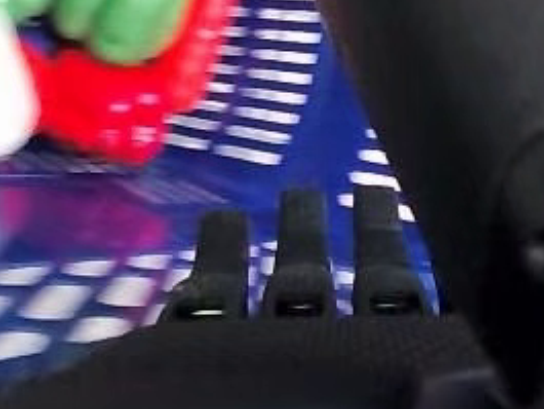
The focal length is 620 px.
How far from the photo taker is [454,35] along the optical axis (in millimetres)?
51

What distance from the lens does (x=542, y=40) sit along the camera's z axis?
47mm

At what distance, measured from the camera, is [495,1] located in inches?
1.95

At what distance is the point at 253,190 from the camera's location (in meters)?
0.39
